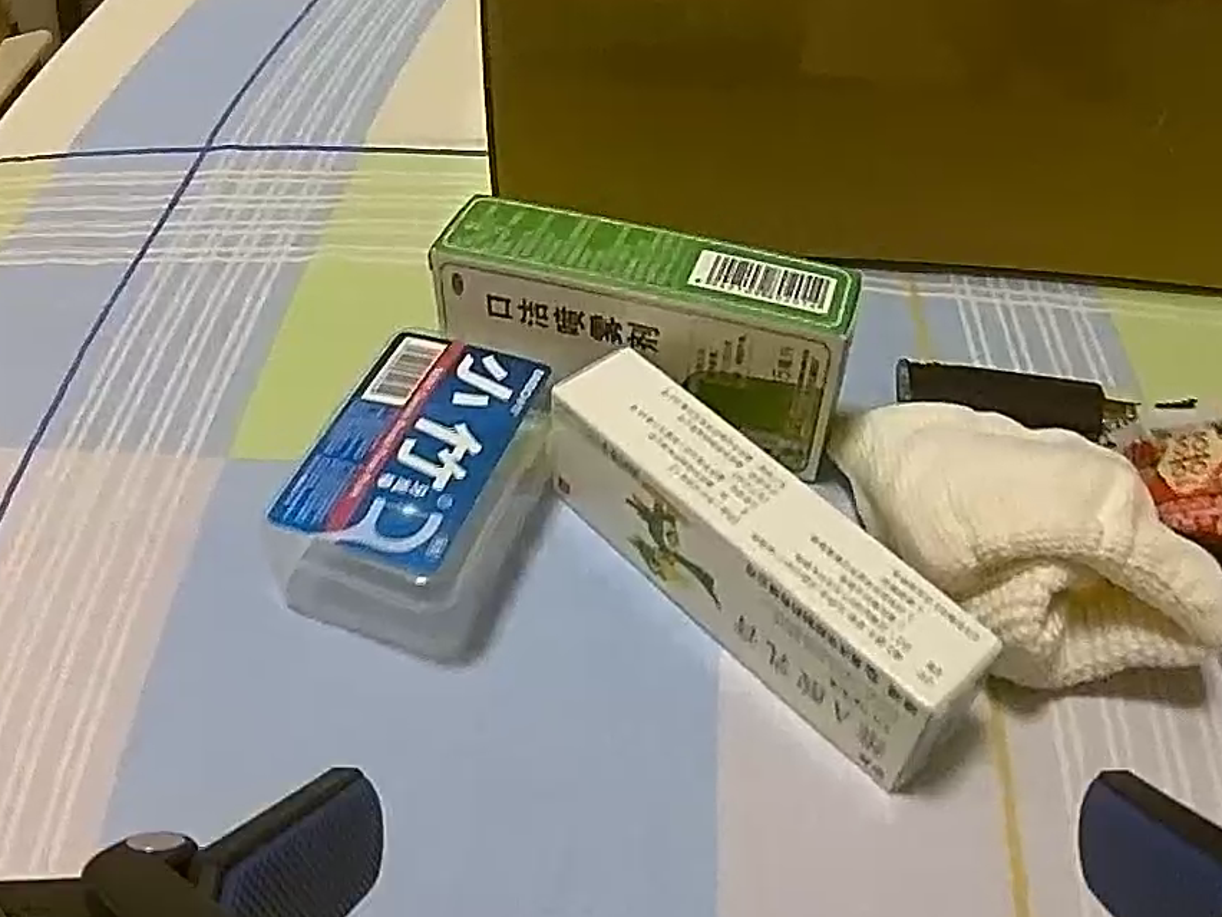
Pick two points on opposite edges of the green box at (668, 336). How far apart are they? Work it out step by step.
True span: about 11.3 cm
Edges: (435, 283), (841, 376)
Span in pixels = sqrt((841 - 435)^2 + (376 - 283)^2) = 417 px
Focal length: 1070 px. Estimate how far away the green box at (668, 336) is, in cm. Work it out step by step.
Distance from the camera = focal length * true span / span in pixels = 1070 * 11.3 / 417 = 29.0 cm
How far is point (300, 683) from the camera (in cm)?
25.0
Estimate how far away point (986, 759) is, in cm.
25.5
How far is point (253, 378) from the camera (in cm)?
31.5
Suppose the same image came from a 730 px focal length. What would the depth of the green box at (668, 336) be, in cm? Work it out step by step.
Distance from the camera = focal length * true span / span in pixels = 730 * 11.3 / 417 = 19.8 cm
